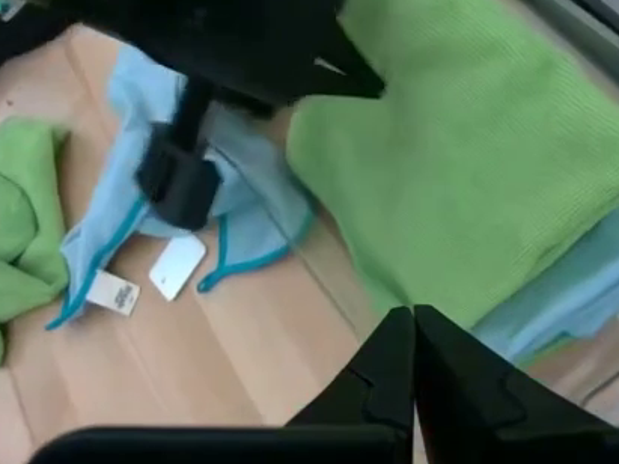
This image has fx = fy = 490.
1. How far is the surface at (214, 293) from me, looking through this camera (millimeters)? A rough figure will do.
362 mm
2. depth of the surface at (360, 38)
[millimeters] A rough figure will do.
262 mm
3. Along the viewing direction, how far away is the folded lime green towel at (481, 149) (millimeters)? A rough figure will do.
226 mm
